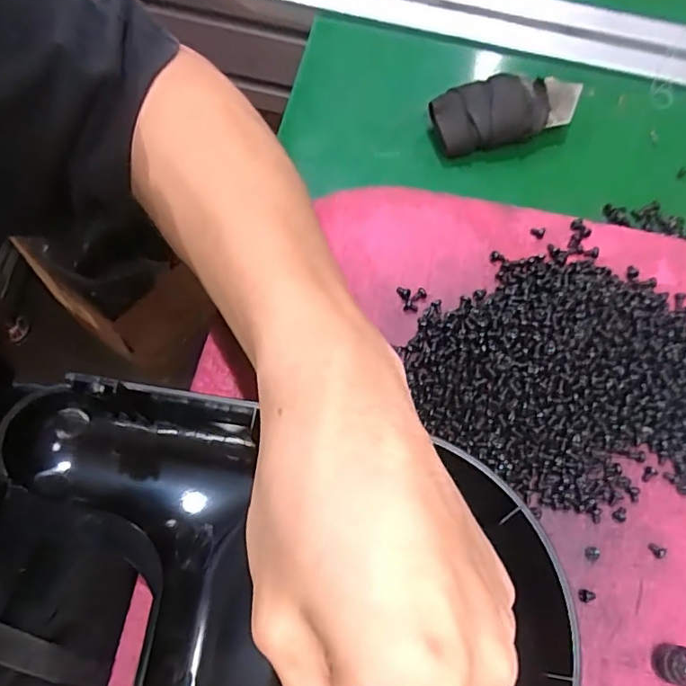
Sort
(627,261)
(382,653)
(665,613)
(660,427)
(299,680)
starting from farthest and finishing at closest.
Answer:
(627,261) → (660,427) → (665,613) → (299,680) → (382,653)

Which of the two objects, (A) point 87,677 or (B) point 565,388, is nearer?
(B) point 565,388

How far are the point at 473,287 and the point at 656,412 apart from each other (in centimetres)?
9.5

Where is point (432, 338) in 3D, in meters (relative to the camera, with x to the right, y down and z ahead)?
(0.039, 0.000, 0.244)

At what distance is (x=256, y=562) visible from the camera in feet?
0.454

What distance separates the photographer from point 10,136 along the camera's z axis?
0.237 metres

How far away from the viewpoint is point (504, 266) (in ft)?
0.852

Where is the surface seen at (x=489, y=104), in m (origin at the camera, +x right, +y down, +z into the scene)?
(0.071, -0.112, 0.288)

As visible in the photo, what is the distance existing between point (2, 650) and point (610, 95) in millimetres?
498

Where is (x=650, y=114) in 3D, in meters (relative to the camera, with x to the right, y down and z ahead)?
(0.153, -0.110, 0.298)

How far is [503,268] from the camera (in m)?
0.260

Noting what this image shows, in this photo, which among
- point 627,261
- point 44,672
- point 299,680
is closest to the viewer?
point 299,680

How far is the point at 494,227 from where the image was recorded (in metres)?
0.268

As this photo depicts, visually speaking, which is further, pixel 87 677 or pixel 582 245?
pixel 87 677

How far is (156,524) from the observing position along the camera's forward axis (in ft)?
0.657

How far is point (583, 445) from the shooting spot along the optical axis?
226 millimetres

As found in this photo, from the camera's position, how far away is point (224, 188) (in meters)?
0.211

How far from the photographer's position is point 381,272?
0.861 feet

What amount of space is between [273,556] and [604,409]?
162 millimetres

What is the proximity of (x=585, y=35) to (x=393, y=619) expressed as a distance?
33.5cm

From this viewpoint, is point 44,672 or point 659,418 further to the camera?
point 44,672

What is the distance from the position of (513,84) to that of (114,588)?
0.417 m

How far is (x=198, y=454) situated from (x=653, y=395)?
0.627 feet
